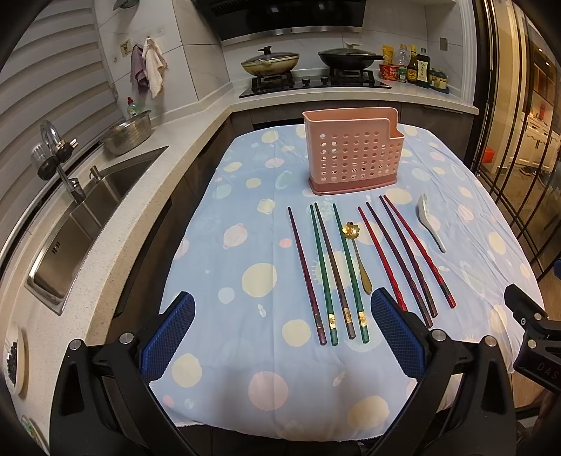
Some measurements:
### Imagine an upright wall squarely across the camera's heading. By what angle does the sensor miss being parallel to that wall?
approx. 47°

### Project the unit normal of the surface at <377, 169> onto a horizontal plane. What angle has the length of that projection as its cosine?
approx. 0°

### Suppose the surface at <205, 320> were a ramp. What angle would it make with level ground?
approx. 0°

